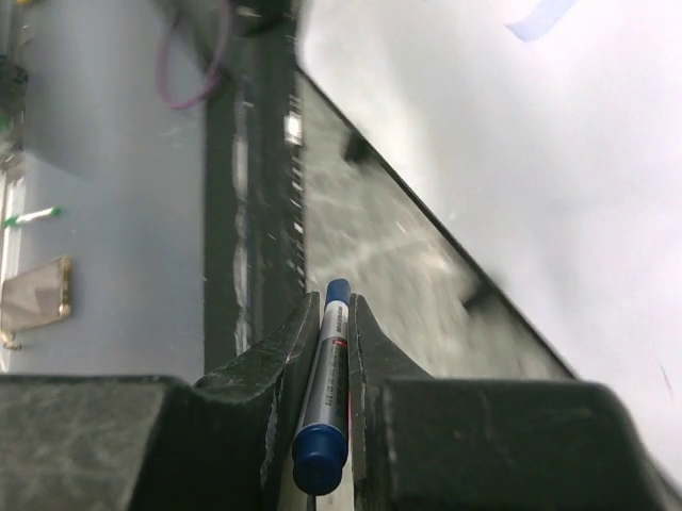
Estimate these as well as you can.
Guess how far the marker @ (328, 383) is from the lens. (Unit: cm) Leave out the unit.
10.0

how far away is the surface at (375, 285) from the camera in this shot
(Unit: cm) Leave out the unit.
32.6

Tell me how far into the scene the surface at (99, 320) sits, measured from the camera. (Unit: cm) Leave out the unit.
48.6

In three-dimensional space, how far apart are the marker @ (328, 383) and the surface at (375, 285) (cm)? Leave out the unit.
22.8

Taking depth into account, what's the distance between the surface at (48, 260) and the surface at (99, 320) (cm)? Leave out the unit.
15.2

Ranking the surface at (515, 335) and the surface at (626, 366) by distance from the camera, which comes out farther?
surface at (515, 335)

